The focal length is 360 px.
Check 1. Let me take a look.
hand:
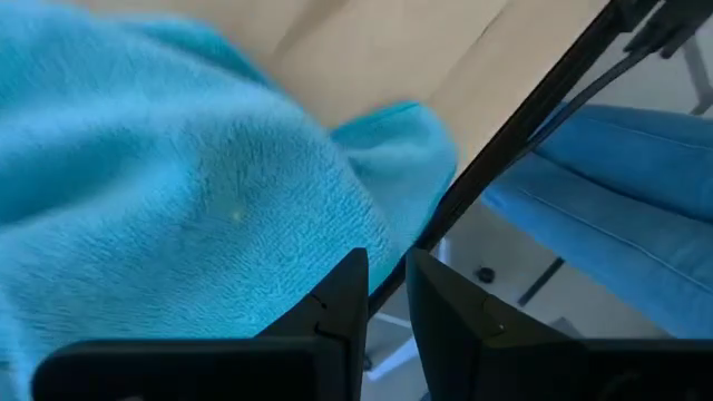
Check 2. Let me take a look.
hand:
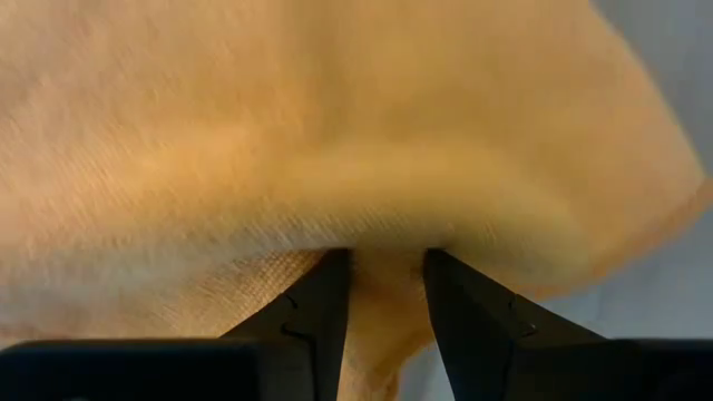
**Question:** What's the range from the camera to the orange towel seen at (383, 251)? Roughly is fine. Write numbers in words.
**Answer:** ten centimetres

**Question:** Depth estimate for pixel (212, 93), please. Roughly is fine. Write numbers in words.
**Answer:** ten centimetres

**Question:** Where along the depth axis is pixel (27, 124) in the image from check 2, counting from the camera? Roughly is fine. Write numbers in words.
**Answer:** nine centimetres

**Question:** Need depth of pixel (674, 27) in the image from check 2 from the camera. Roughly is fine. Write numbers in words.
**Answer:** eleven centimetres

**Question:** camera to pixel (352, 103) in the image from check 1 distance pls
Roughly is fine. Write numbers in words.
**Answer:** seventeen centimetres

